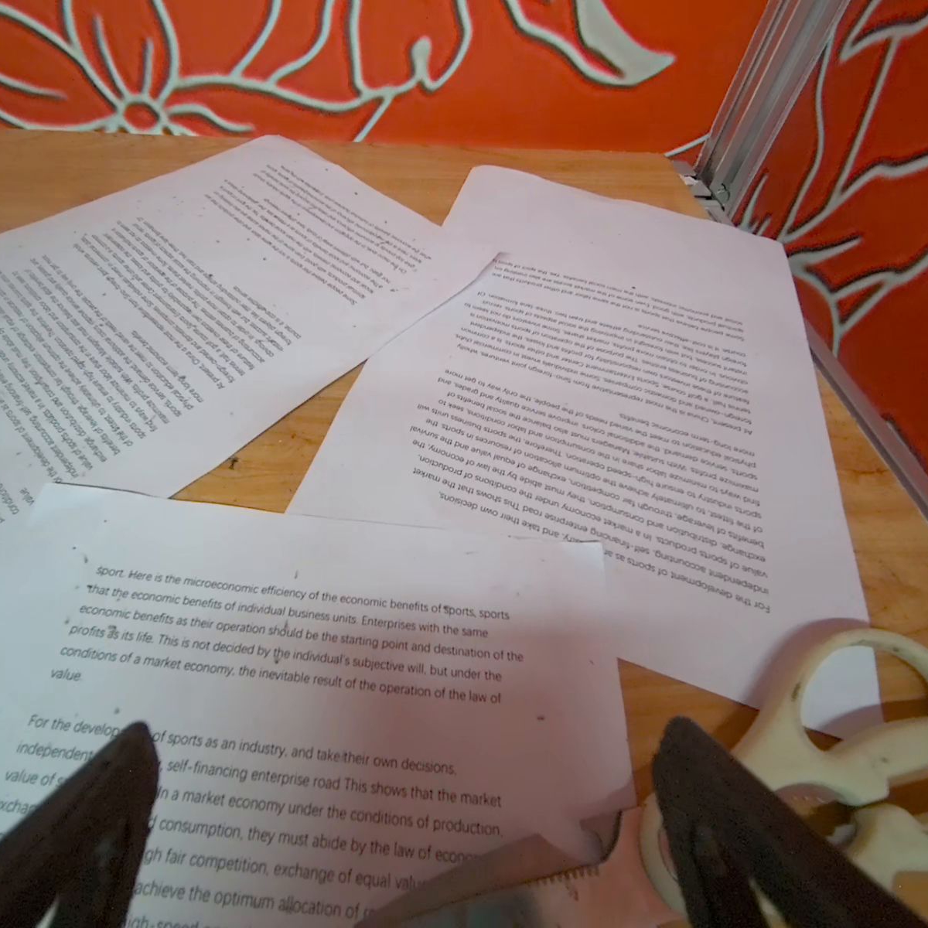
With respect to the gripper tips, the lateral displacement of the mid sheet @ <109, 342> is 14 cm left.
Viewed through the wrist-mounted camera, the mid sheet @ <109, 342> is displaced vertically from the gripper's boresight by 2 cm up.
